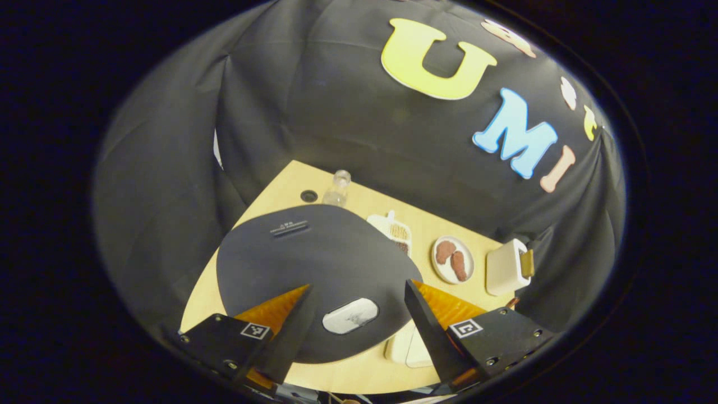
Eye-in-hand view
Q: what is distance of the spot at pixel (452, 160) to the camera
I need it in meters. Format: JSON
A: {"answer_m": 0.57}
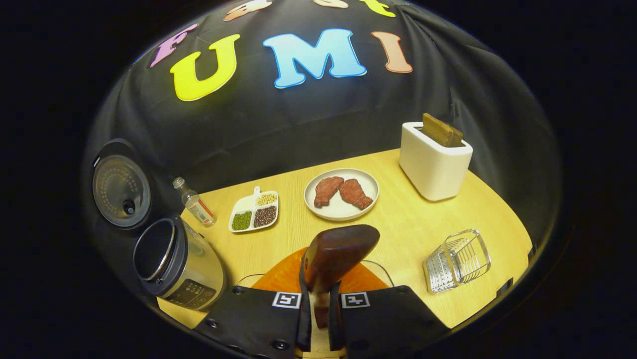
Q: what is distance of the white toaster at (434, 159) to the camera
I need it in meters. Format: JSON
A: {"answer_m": 0.28}
